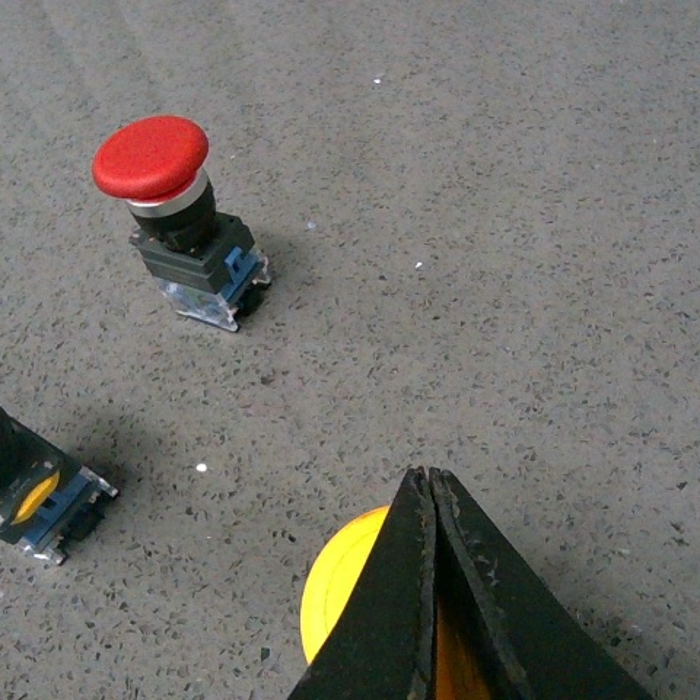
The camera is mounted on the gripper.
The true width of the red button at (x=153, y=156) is 4 cm.
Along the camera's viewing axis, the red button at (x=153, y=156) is 19 cm out.
